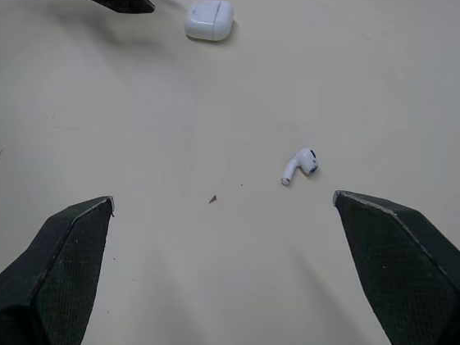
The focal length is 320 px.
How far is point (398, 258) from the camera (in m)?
0.071
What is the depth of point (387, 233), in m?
0.076
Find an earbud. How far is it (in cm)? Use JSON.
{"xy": [304, 159], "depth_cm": 20.7}
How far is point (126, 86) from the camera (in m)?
0.260
